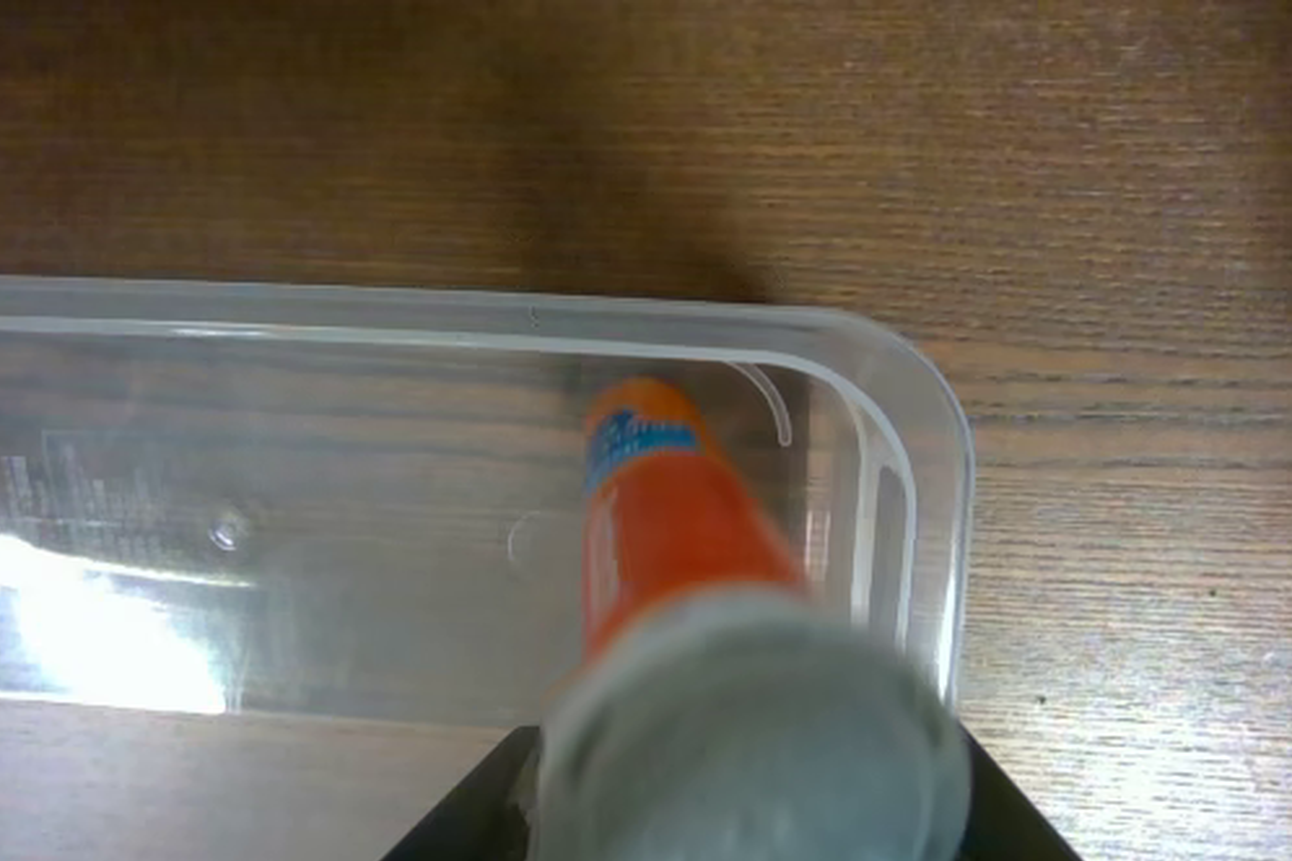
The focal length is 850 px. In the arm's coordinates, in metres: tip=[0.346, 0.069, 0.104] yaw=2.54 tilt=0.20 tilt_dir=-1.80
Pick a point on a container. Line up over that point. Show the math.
Container: pixel (229, 481)
Spot straight below the gripper: (734, 495)
Offset right in the image ≈ -0.130 m
Offset up in the image ≈ 0.000 m
Image right, in the arm's axes = (cos(yaw), sin(yaw)) = (cos(2.54), sin(2.54)) = (-0.824, 0.566)
Image up, in the arm's axes = (-sin(yaw), cos(yaw)) = (-0.566, -0.824)
Move = offset right × image right + offset up × image up = -0.130 × (-0.824, 0.566) + 0.000 × (-0.566, -0.824) = (0.107, -0.074) m
Target = tip + move = (0.346, 0.069) + (0.107, -0.074) = (0.453, -0.005) m
Length of the move = √(0.107² + (-0.074)²) = 0.130 m
Lined up before moving (within 0.02 m)? 0.130 ≥ 0.02, so no
